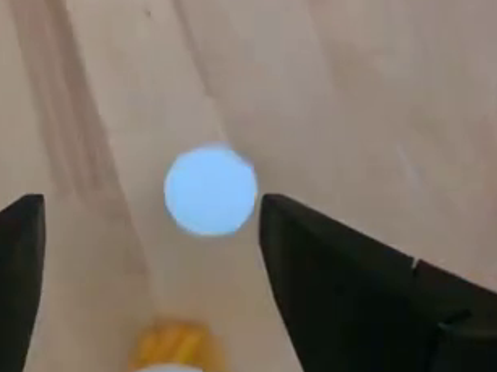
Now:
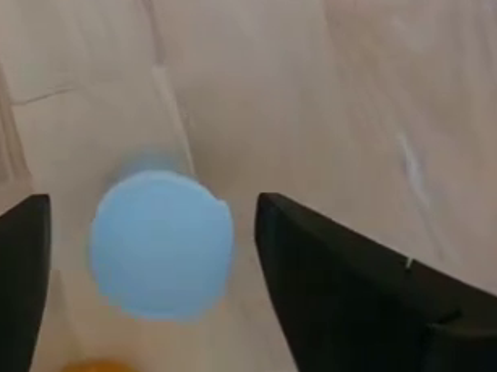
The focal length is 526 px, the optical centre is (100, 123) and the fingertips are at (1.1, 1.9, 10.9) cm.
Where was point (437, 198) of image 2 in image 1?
[430, 189]
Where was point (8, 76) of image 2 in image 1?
[102, 113]
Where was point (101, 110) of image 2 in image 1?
[168, 134]
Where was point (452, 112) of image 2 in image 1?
[432, 124]
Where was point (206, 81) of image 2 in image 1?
[245, 109]
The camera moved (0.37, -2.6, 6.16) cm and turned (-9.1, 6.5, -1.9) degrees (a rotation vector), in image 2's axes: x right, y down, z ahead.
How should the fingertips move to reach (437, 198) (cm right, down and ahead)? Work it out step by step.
In image 1: (430, 189)
Lens distortion: small
Corrected for the turn = (430, 189) rotated by (9.1, -6.5, 1.9) degrees = (349, 113)
Shift in x = 349 - 437 = -88 px
Pixels from centre = 349 - 100 = 249 px
Depth = (focal length * move right - pixels from centre * move ahead) / shift = (526 * 0.37 - 249 * 6.16) / (-88) = (194.62 - 1533.84) / (-88) = -1339.22 / (-88) = 15.2 cm
Right of the camera ~ 9.9 cm
Down from the camera ~ 2.2 cm
Offset = (right, down, depth) - fingertips = (9.9, 2.2, 15.2) - (1.1, 1.9, 10.9) = (8.8, 0.3, 4.3) cm
Between the fingers? no
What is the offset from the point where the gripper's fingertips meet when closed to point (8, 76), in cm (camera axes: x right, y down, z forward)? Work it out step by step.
In image 1: (102, 113)
Lens distortion: small
Corrected for the turn = (102, 113) rotated by (9.1, -6.5, 1.9) degrees = (43, 27)
Shift in y = 27 - 76 = -49 px
Pixels from centre = 27 - 123 = -96 px
Depth = (focal length * move down - pixels from centre * move ahead) / shift = (526 * (-2.6) - (-96) * 6.16) / (-49) = (-1367.6 - (-591.36)) / (-49) = -776.24 / (-49) = 15.8 cm
Right of the camera = (x - centre x) * depth / focal length = (8 - 100) * 15.8 / 526 = -2.8 cm
Down from the camera = (y - centre y) * depth / focal length = (76 - 123) * 15.8 / 526 = -1.4 cm
Offset = (right, down, depth) - fingertips = (-2.8, -1.4, 15.8) - (1.1, 1.9, 10.9) = (-3.9, -3.3, 4.9) cm
Between the fingers? no
